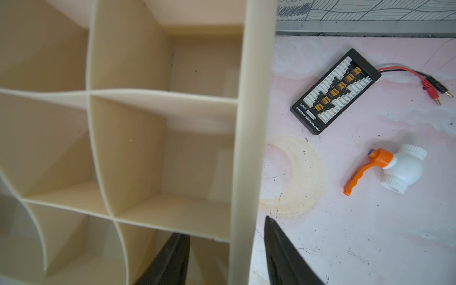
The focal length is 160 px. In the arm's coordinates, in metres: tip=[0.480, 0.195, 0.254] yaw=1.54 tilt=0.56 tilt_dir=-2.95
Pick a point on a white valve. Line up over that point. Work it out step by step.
White valve: at (399, 170)
Going straight down, the gripper lands at: (242, 177)
Offset right in the picture: about 0.248 m
Offset up in the picture: about 0.021 m
Picture right, in the arm's axes = (cos(yaw), sin(yaw)) = (cos(1.54), sin(1.54)) = (0.031, 1.000)
Picture up, in the arm's axes = (-sin(yaw), cos(yaw)) = (-1.000, 0.031)
Move = offset right * picture right + offset up * picture up = 0.248 * (0.031, 1.000) + 0.021 * (-1.000, 0.031) = (-0.013, 0.249) m
Goal = tip + move = (0.480, 0.195) + (-0.013, 0.249) = (0.467, 0.444) m
Distance to move = sqrt((-0.013)^2 + 0.249^2) = 0.249 m
Lined up already (within 0.02 m)? 0.249 >= 0.02, so no
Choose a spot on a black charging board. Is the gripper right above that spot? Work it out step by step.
Black charging board: at (335, 90)
Going straight down, the gripper lands at: (242, 177)
Offset right in the picture: about 0.166 m
Offset up in the picture: about 0.149 m
Picture right, in the arm's axes = (cos(yaw), sin(yaw)) = (cos(1.54), sin(1.54)) = (0.031, 1.000)
Picture up, in the arm's axes = (-sin(yaw), cos(yaw)) = (-1.000, 0.031)
Move = offset right * picture right + offset up * picture up = 0.166 * (0.031, 1.000) + 0.149 * (-1.000, 0.031) = (-0.144, 0.171) m
Goal = tip + move = (0.480, 0.195) + (-0.144, 0.171) = (0.336, 0.366) m
Distance to move = sqrt((-0.144)^2 + 0.171^2) = 0.224 m
Lined up (within 0.02 m)? 0.224 >= 0.02, so no
